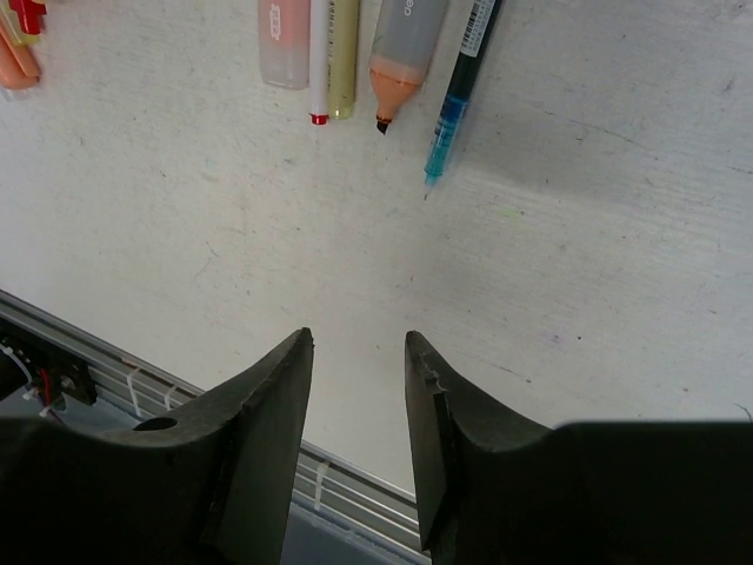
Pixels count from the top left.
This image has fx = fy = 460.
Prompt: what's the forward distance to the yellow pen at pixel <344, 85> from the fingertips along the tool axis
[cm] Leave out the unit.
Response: 11.3

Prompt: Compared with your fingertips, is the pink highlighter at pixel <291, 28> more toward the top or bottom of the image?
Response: top

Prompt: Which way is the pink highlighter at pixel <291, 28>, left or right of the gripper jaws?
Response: left

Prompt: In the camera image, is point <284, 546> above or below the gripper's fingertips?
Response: below

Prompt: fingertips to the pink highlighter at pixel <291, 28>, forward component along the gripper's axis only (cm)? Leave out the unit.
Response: 12.2

